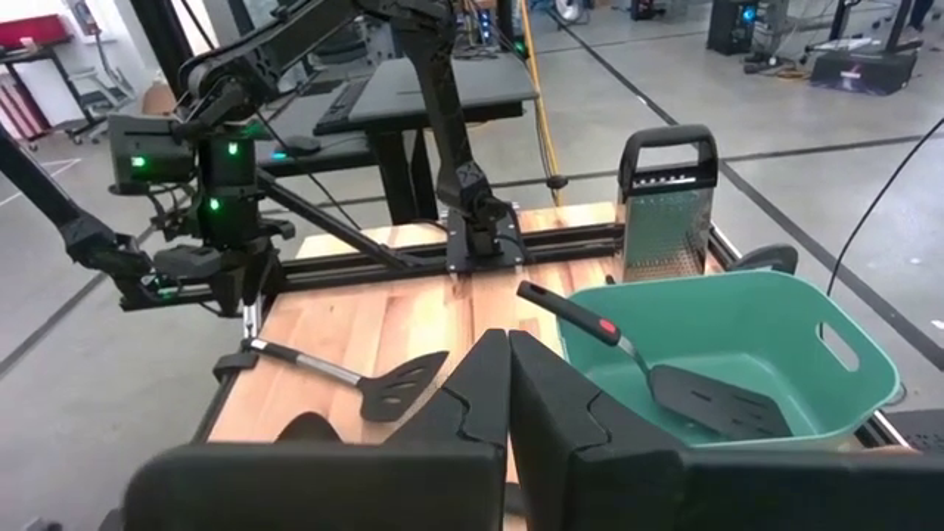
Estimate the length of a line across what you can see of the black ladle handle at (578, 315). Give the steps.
Physical size ≈ 11.8 cm
Opposite edges: (519, 283), (619, 338)
Size in pixels = √((619 - 519)² + (338 - 283)²) = 114 px
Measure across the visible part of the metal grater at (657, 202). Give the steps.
Physical size ≈ 11.6 cm
Opposite edges: (620, 201), (710, 205)
Size in pixels = √((710 - 620)² + (205 - 201)²) = 90 px
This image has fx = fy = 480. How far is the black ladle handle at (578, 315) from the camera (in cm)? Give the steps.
Distance from the camera = focal length · physical size / size in pixels = 480 · 11.8 / 114 = 49.7 cm
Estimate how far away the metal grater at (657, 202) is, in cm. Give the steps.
Distance from the camera = focal length · physical size / size in pixels = 480 · 11.6 / 90 = 61.9 cm
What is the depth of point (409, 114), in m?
1.126
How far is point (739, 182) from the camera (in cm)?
272.1
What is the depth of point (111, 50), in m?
5.192
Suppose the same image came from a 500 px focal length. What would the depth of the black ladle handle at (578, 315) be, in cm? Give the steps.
Distance from the camera = focal length · physical size / size in pixels = 500 · 11.8 / 114 = 51.8 cm
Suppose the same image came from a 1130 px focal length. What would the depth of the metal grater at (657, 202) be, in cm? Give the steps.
Distance from the camera = focal length · physical size / size in pixels = 1130 · 11.6 / 90 = 145.6 cm
